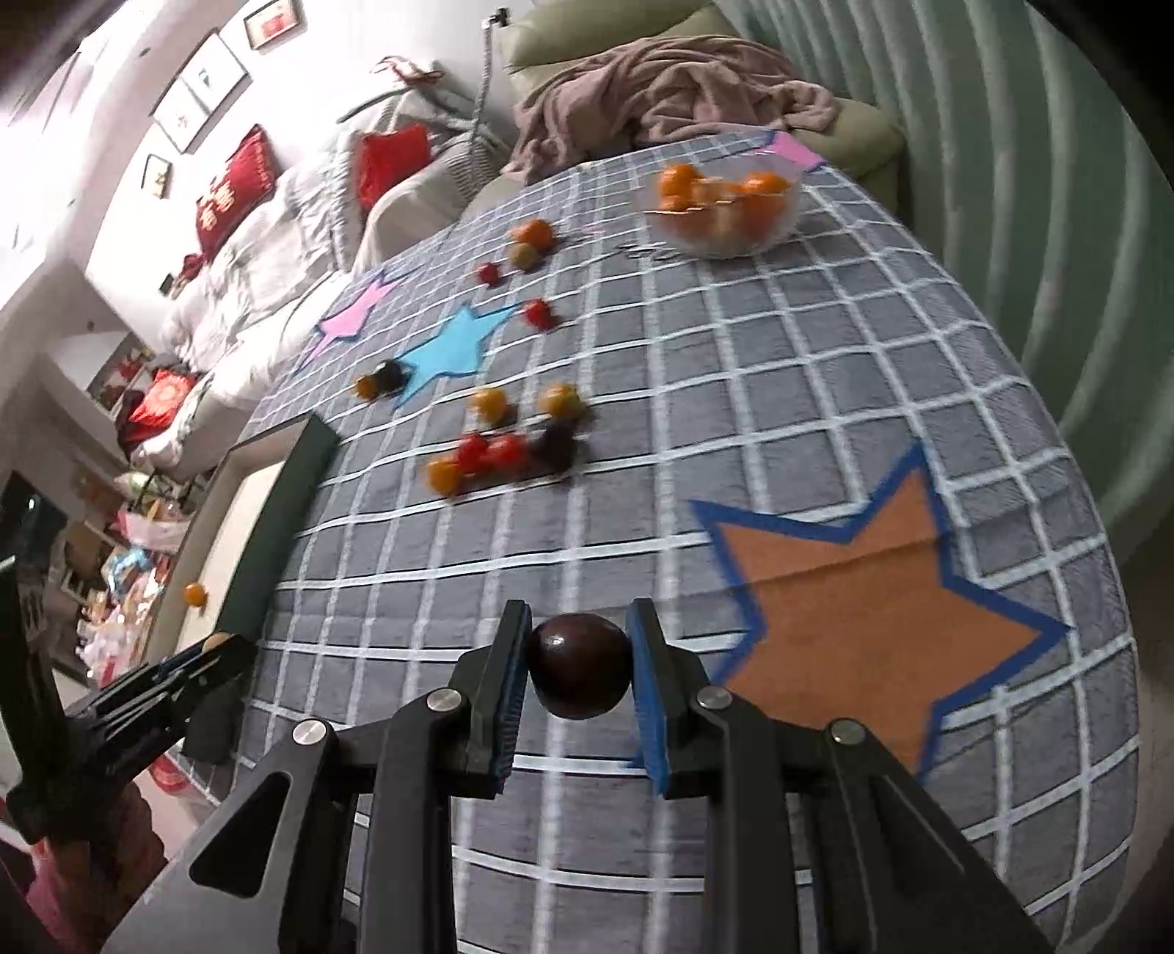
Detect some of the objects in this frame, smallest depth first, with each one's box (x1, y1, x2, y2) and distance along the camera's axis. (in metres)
1. orange star cutout: [693, 445, 1065, 773]; 0.126 m
2. blue star cutout: [690, 443, 1067, 779]; 0.161 m
3. red cherry tomato: [486, 432, 528, 473]; 0.221 m
4. orange fruit: [740, 170, 790, 195]; 0.222 m
5. red cherry tomato: [454, 432, 490, 476]; 0.230 m
6. clear glass bowl: [634, 151, 804, 259]; 0.233 m
7. orange fruit: [426, 456, 462, 497]; 0.234 m
8. orange fruit: [658, 163, 700, 198]; 0.266 m
9. red cherry tomato: [523, 299, 556, 331]; 0.288 m
10. blue star cutout: [396, 304, 518, 407]; 0.334 m
11. orange fruit: [511, 219, 555, 255]; 0.361 m
12. red cherry tomato: [476, 262, 501, 287]; 0.373 m
13. pink star cutout: [303, 273, 402, 366]; 0.537 m
14. red pillow: [358, 123, 431, 212]; 0.916 m

